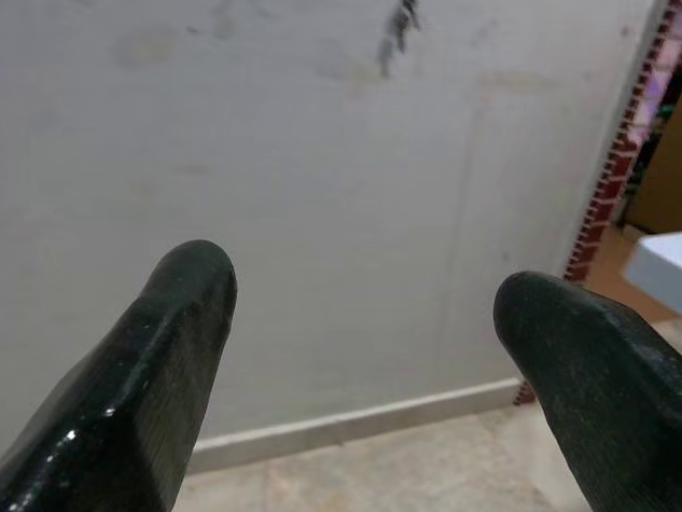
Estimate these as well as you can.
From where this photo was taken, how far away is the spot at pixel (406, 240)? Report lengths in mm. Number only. 817
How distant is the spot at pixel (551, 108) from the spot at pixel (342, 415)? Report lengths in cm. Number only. 75.7
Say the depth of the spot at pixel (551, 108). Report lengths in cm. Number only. 78.9
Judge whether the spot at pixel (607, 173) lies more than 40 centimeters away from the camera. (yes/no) yes
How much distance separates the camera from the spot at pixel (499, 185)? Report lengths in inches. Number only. 32.4
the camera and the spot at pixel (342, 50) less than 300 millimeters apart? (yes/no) no
